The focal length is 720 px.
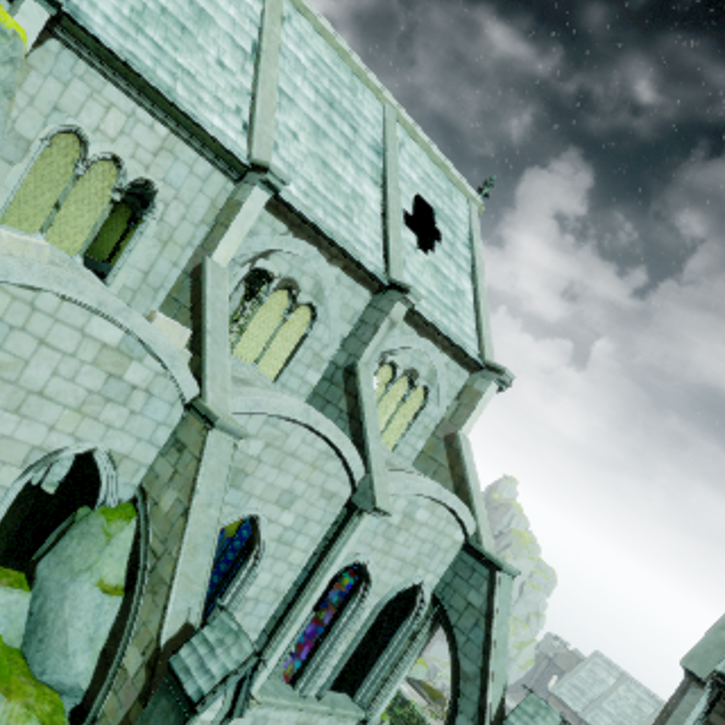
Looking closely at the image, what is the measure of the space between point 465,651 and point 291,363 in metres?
9.78

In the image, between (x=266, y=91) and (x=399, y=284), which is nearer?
(x=266, y=91)

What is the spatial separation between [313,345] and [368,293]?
7.31 ft

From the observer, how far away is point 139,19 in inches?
609

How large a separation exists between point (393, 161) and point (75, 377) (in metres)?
14.3

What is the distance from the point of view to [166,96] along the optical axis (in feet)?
49.5

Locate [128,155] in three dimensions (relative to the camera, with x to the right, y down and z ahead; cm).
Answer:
(-514, -449, 1527)

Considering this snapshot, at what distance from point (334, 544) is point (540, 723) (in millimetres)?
7558

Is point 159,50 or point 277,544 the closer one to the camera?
point 159,50

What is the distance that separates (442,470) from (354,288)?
7342 mm

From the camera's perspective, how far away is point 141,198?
84.1 ft

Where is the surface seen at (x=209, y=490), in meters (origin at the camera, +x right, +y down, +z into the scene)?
(-2.98, 2.45, 13.53)

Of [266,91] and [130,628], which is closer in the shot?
[130,628]

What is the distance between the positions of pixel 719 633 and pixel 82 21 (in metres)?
23.6

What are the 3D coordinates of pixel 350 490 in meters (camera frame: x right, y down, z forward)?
(-0.43, 3.31, 18.73)

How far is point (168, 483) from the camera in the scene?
13.9 metres

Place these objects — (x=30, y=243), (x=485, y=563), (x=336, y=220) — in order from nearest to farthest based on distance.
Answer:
(x=30, y=243) → (x=336, y=220) → (x=485, y=563)

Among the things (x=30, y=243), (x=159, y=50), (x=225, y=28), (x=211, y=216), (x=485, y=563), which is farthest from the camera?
(x=485, y=563)

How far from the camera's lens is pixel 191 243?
668 inches

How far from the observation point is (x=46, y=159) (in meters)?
23.1

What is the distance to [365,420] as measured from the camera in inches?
766

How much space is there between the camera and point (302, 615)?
18.4 m

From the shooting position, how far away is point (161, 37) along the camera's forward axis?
15958 mm
